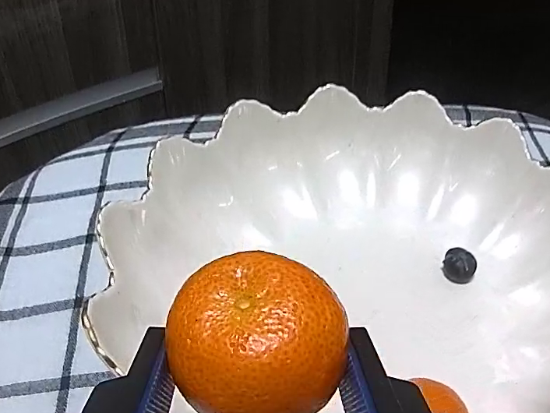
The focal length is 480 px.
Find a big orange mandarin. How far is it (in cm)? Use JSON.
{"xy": [254, 326], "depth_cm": 9.9}
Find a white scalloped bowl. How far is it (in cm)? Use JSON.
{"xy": [544, 343], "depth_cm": 22.6}
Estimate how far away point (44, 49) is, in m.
0.530
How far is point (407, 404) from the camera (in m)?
0.087
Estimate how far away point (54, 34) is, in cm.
52.8
